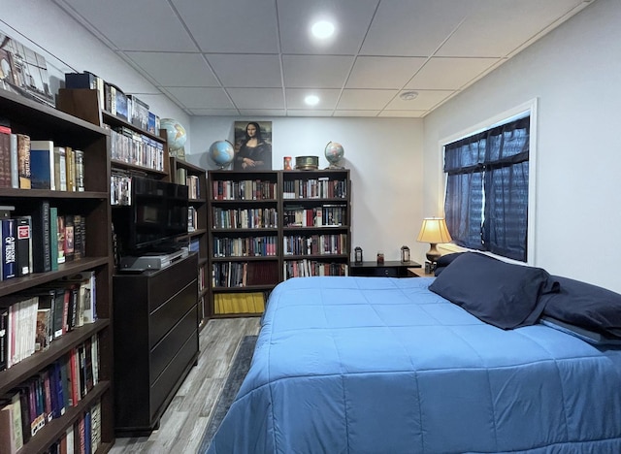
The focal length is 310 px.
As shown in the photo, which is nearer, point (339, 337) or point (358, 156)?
point (339, 337)

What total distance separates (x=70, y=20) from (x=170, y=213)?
4.37 feet

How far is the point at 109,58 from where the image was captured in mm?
2283

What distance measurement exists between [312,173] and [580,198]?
266cm

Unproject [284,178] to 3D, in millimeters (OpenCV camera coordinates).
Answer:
(-326, -610, 3896)

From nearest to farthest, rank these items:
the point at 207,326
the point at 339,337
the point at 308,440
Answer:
1. the point at 308,440
2. the point at 339,337
3. the point at 207,326

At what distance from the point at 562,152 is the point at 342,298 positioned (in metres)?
1.78

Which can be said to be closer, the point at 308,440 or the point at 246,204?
the point at 308,440

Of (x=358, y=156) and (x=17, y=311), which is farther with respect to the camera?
(x=358, y=156)

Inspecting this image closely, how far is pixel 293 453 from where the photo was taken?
117 centimetres

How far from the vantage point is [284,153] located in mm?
4066

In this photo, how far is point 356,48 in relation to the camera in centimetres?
229

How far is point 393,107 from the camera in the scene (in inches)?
144

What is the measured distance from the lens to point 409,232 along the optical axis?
4.23m

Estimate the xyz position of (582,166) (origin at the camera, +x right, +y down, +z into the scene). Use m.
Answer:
(1.71, -0.38, 1.93)

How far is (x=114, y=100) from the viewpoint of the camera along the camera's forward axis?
6.44ft

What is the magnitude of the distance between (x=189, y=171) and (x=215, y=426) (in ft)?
8.43

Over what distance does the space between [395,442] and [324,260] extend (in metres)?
2.87

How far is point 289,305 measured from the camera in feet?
6.54

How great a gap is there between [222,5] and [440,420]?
2376mm

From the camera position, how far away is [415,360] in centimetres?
131

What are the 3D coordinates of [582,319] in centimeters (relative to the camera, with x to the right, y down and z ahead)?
(128, 43, 144)

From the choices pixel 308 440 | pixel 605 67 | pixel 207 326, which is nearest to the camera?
pixel 308 440
